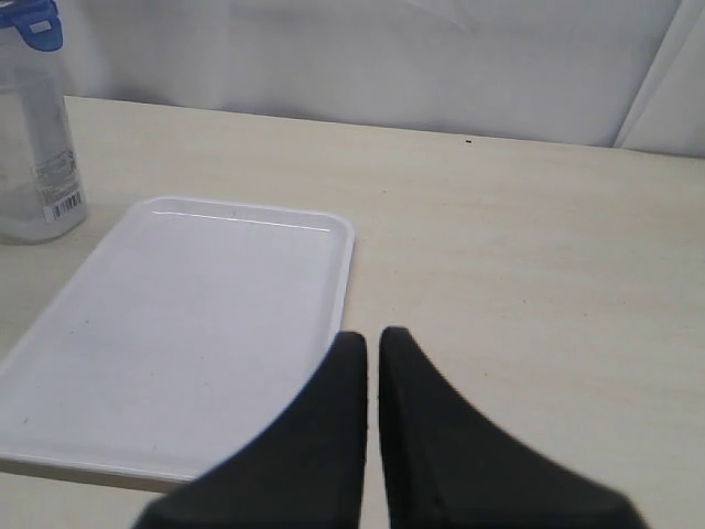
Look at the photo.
1. Pick the nearer of the point at (272, 454) and the point at (139, 477).
A) the point at (272, 454)
B) the point at (139, 477)
A) the point at (272, 454)
2. Tell me the distance between the camera and the point at (71, 477).
A) 0.270m
B) 0.146m
A) 0.270m
3. How far away from the viewer does the point at (444, 468) sit?
A) 0.110m
B) 0.063m
C) 0.193m
D) 0.036m
B) 0.063m
4. Say which is more distant from the camera: the point at (283, 436) or the point at (269, 371).
A) the point at (269, 371)
B) the point at (283, 436)
A) the point at (269, 371)
5. What is the distance between the camera and the point at (416, 406)?
A) 0.082m
B) 0.128m
A) 0.082m
6. The point at (71, 477) from the point at (283, 436), distance?
A) 1.081m
B) 0.521m
C) 0.251m
D) 0.121m
C) 0.251m
